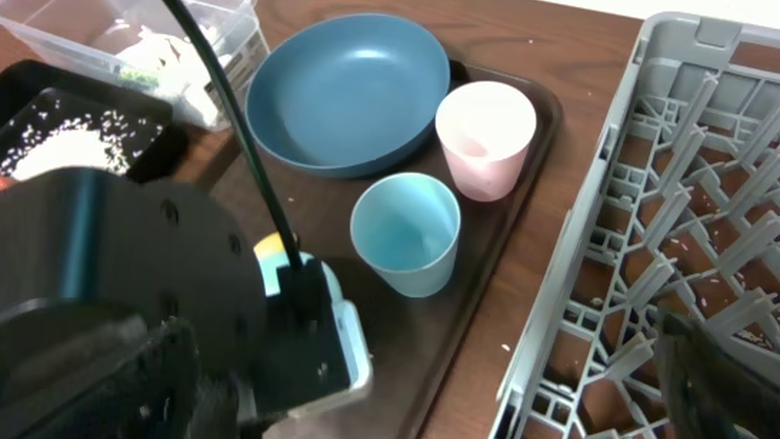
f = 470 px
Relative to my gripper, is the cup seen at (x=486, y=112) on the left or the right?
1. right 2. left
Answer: 1. right
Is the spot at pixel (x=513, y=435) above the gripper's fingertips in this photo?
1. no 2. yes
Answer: 1. no
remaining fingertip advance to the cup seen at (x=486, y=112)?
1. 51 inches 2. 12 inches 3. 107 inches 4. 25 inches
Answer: 2. 12 inches
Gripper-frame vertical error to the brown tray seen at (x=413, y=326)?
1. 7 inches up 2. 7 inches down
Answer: 2. 7 inches down
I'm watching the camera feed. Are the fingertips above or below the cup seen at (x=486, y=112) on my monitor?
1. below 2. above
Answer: 1. below
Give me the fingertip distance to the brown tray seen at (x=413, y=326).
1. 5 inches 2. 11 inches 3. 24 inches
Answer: 2. 11 inches
